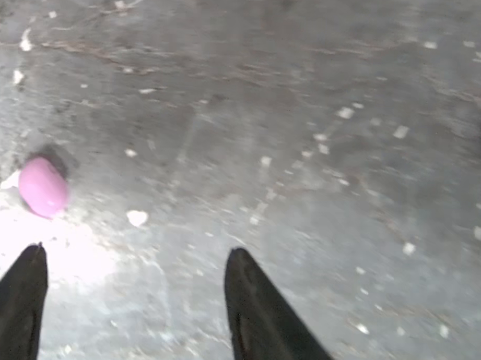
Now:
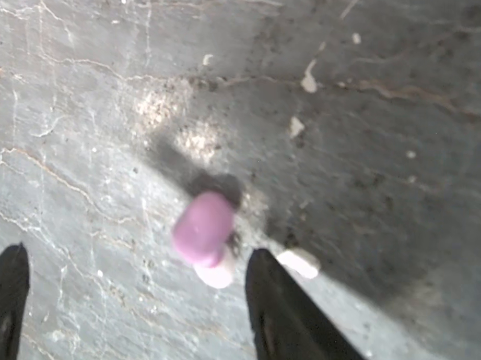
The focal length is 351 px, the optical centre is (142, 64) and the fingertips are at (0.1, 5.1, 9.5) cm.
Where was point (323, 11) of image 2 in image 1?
out of view
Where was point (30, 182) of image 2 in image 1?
out of view
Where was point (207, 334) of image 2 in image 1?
out of view
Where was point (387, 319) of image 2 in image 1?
[78, 198]
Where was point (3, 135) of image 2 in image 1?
out of view
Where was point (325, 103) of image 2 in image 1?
[35, 58]
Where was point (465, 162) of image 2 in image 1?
[108, 86]
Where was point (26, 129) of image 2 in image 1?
out of view
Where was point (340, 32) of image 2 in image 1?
[43, 10]
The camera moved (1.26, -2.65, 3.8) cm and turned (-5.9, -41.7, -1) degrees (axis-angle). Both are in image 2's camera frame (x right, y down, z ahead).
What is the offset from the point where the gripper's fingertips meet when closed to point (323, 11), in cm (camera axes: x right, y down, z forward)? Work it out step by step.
Same point in image 1: out of view, so can't triangulate
Estimated depth: about 9.0 cm
Right of the camera = (x - centre x) * depth / focal length = (323 - 142) * 9.0 / 351 = 4.6 cm
Down from the camera = (y - centre y) * depth / focal length = (11 - 64) * 9.0 / 351 = -1.4 cm
Offset = (right, down, depth) - fingertips = (4.6, -1.4, 9.0) - (0.1, 5.1, 9.5) = (4.5, -6.5, -0.5) cm
Would closing now pinch that exact spot? no
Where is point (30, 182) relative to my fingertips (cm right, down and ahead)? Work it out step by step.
Same point in image 1: out of view, so can't triangulate
Estimated depth: about 15.5 cm
Right of the camera: about -4.9 cm
Down from the camera: about 4.9 cm
Offset = (right, down, depth) - fingertips = (-4.9, 4.9, 15.5) - (0.1, 5.1, 9.5) = (-5.0, -0.2, 6.0) cm
Would closing now pinch that exact spot? no
